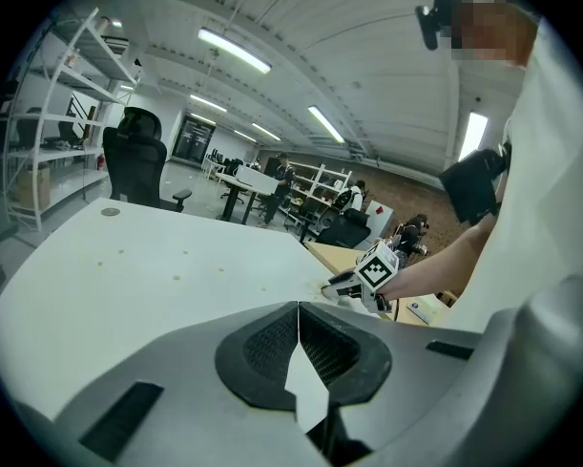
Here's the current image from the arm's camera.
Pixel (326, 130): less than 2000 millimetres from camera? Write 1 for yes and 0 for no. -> 0
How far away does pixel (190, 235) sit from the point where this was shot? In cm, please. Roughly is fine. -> Roughly 35 centimetres.
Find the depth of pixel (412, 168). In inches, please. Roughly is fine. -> Roughly 110 inches.
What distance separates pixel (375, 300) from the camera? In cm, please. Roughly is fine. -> Roughly 29 centimetres.
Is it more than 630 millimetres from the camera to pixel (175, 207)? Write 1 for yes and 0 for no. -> 1
